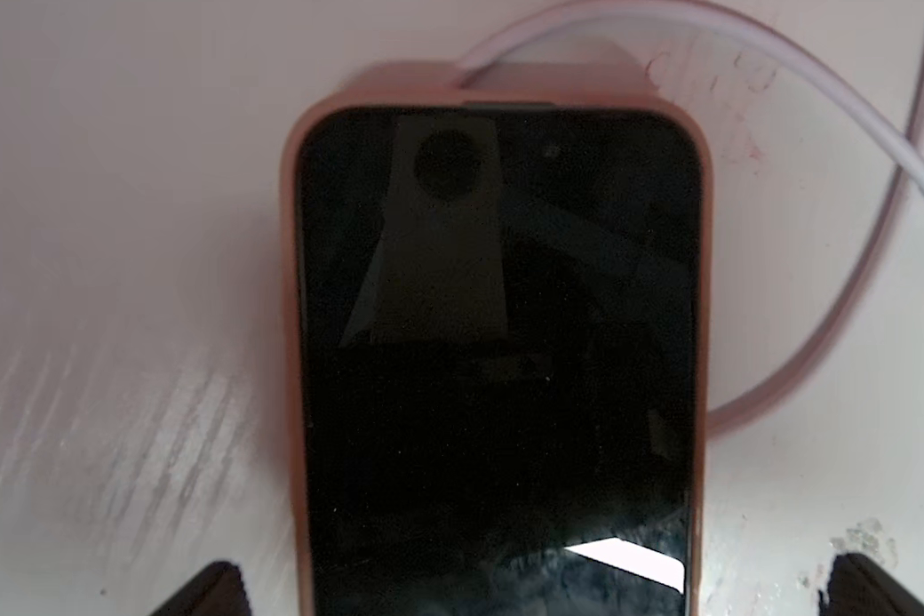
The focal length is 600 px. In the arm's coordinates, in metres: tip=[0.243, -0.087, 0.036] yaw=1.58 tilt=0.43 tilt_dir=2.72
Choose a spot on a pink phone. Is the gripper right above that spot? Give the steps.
Pink phone: at (491, 408)
Where the gripper would land: (519, 525)
Offset right in the image ≈ -0.005 m
Offset up in the image ≈ 0.022 m
Image right, in the arm's axes = (cos(yaw), sin(yaw)) = (cos(1.58), sin(1.58)) = (-0.009, 1.000)
Image up, in the arm's axes = (-sin(yaw), cos(yaw)) = (-1.000, -0.009)
Move = offset right * image right + offset up * image up = -0.005 * (-0.009, 1.000) + 0.022 * (-1.000, -0.009) = (-0.022, -0.005) m
Target = tip + move = (0.243, -0.087) + (-0.022, -0.005) = (0.221, -0.092) m
Length of the move = sqrt((-0.022)^2 + (-0.005)^2) = 0.023 m
Lined up (within 0.02 m)? 0.023 >= 0.02, so no
